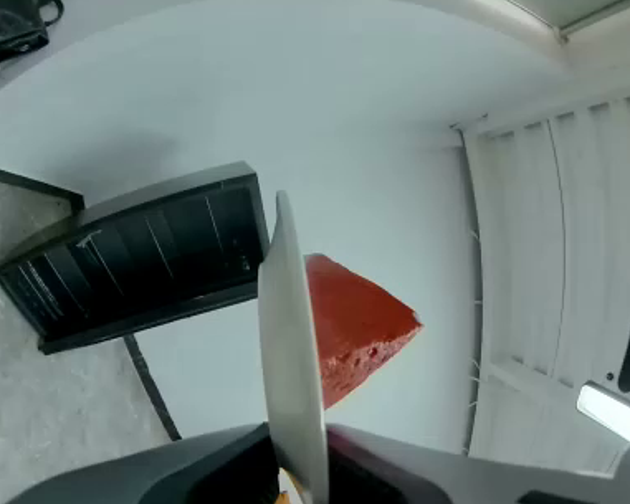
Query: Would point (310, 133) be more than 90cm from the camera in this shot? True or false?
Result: true
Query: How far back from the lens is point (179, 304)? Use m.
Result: ~0.796m
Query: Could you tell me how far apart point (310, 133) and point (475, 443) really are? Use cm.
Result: ~329.4cm
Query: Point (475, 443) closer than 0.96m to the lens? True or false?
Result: false
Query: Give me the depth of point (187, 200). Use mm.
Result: ~708mm
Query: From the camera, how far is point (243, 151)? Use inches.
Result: ~55.1in
